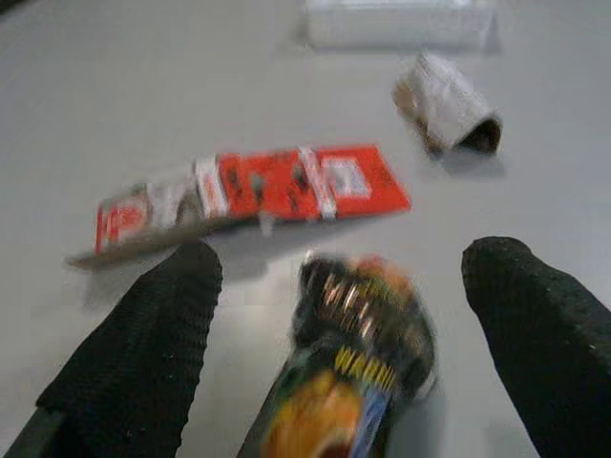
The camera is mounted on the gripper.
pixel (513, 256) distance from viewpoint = 8.3 centimeters
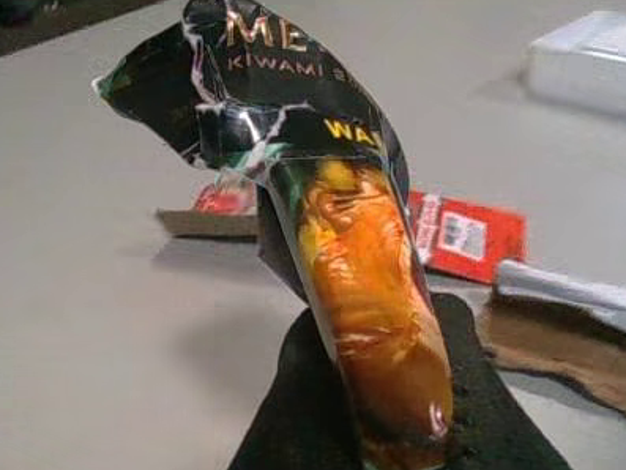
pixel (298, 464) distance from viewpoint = 6.1 centimeters
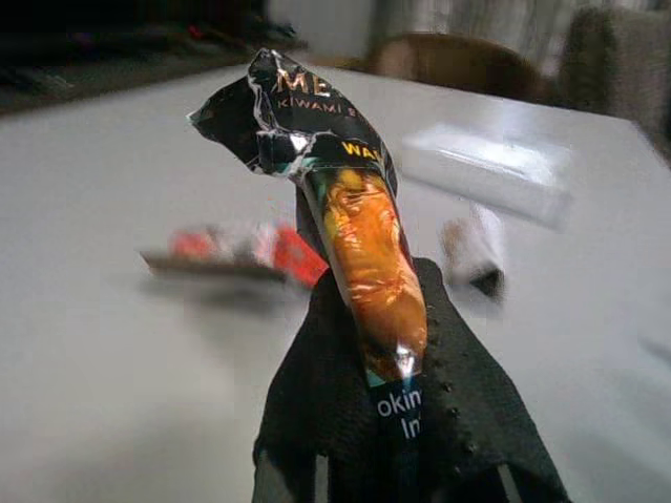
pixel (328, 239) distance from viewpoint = 6.8 centimeters
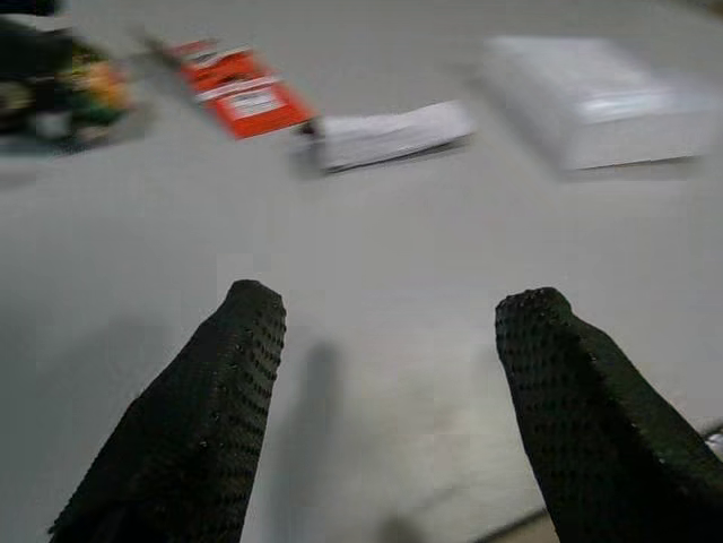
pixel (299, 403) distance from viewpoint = 14.5 centimeters
